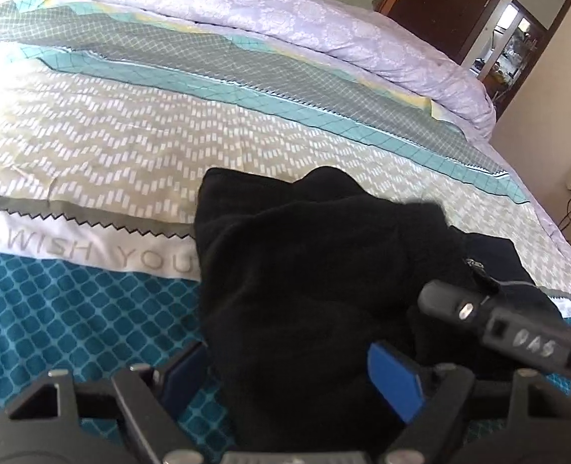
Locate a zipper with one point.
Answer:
[476, 267]

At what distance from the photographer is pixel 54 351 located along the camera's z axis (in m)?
0.164

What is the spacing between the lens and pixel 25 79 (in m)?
0.361

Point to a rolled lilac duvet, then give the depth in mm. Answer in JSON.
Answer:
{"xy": [234, 1], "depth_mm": 896}

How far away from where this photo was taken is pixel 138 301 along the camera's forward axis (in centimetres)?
21.1

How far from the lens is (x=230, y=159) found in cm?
39.0

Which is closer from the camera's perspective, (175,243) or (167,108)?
(175,243)

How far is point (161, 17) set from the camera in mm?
786

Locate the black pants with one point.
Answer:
[315,278]

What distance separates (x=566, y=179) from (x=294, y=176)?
1.776 metres

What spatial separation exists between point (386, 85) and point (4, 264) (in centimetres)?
103.1

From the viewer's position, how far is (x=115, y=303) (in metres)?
0.203

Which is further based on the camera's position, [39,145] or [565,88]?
[565,88]

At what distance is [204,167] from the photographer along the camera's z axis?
36.1 centimetres

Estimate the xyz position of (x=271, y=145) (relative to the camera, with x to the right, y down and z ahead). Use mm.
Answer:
(-17, -106, 452)

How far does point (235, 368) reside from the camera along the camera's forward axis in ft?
0.551

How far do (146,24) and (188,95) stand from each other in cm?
30.7

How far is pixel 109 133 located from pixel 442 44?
2561 millimetres

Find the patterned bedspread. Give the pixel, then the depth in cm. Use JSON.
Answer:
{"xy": [94, 152], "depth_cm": 31.4}

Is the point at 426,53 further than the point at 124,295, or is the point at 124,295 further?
the point at 426,53

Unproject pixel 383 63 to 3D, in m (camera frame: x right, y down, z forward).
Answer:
(0.298, -0.529, 1.054)
